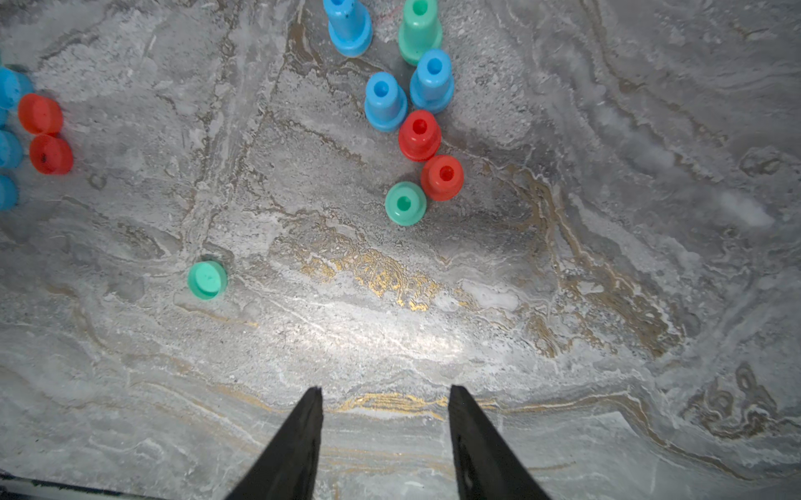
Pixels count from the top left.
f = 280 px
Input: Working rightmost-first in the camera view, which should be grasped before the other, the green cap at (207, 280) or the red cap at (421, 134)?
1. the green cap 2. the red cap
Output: 2
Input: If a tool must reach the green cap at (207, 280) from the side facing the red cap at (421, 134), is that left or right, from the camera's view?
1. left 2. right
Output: 2
